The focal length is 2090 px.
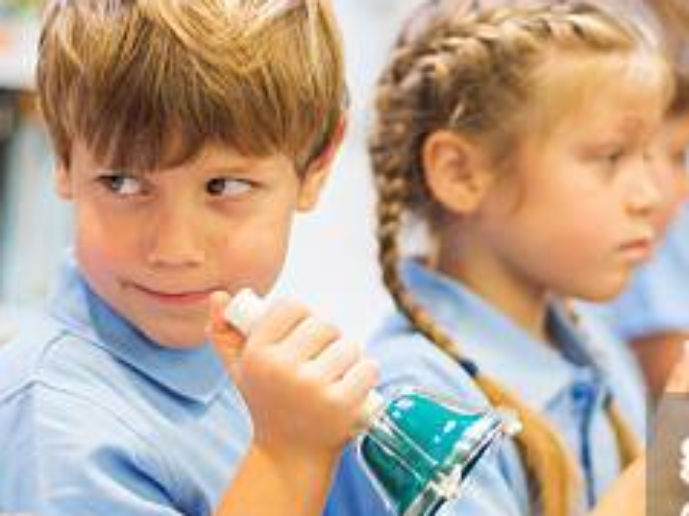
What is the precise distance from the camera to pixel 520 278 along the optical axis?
1.65m

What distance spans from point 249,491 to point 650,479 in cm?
37

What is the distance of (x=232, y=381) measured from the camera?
1339mm

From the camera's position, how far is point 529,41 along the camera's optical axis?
5.28ft

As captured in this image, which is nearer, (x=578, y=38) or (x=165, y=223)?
(x=165, y=223)

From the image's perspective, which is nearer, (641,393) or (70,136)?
(70,136)

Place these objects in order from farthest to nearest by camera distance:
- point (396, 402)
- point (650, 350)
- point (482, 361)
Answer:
point (650, 350) > point (482, 361) > point (396, 402)

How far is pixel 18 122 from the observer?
3.15 meters

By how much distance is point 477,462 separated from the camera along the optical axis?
1.35 m

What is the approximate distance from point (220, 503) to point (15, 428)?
130 mm

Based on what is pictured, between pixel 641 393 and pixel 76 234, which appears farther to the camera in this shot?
pixel 641 393

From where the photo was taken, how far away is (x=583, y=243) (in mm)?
1608

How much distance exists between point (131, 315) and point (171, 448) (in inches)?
3.4

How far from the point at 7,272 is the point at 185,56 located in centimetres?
191

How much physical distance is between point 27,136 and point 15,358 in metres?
1.87

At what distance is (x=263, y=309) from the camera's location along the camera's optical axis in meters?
1.20

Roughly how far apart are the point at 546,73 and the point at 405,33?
0.46 ft

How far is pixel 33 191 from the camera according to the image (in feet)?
10.3

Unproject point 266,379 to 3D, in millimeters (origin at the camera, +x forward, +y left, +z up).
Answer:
(1180, 44, -68)

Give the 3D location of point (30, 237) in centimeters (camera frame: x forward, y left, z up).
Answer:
(315, 47, 3)

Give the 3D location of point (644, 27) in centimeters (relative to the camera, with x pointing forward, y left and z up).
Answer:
(171, -25, 19)

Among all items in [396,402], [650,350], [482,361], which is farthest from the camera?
[650,350]

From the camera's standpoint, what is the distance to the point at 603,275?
5.32 feet
